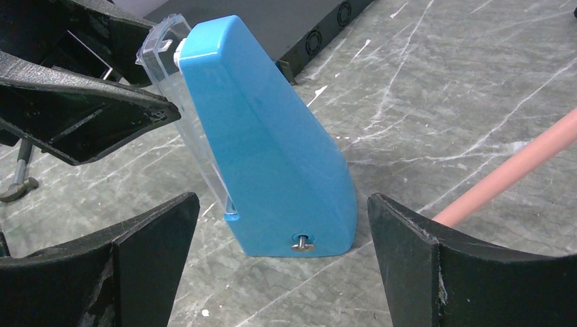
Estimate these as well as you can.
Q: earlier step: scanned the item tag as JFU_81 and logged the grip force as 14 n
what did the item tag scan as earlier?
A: the item tag scanned as JFU_81.
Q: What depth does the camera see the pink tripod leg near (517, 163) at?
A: 17.8 centimeters
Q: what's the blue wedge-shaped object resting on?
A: a grey marbled surface
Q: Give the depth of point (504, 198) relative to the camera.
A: 25.5 centimeters
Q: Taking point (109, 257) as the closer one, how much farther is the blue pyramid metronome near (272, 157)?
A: 10.3 centimeters
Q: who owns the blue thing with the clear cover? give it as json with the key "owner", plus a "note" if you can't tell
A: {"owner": null, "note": "can't tell from the photo"}
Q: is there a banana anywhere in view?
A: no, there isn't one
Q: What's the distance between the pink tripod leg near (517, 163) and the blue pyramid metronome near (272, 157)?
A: 14.9 centimeters
